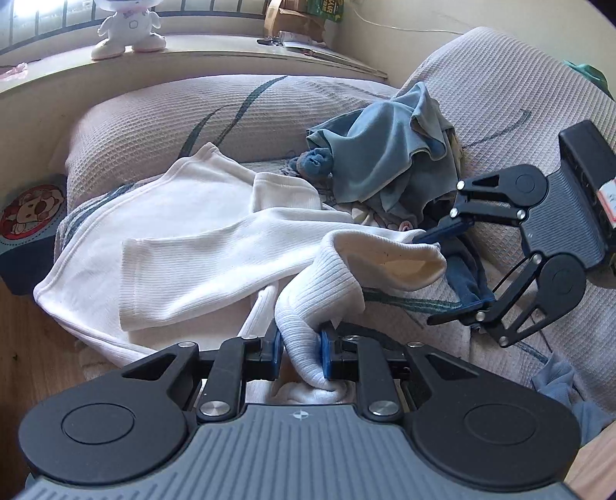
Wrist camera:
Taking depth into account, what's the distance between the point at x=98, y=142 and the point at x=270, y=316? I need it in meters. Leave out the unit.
0.399

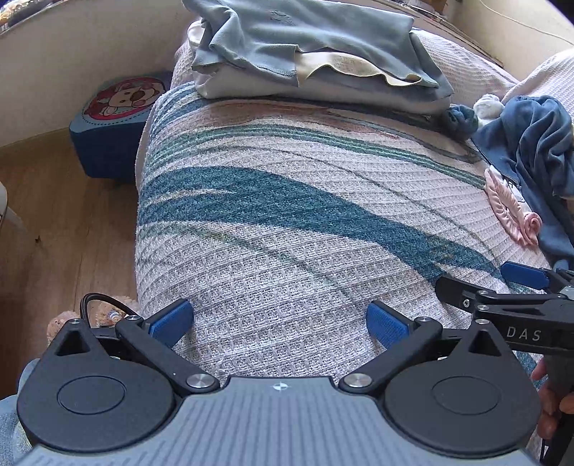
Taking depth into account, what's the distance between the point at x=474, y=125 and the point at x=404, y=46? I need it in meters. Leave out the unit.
0.135

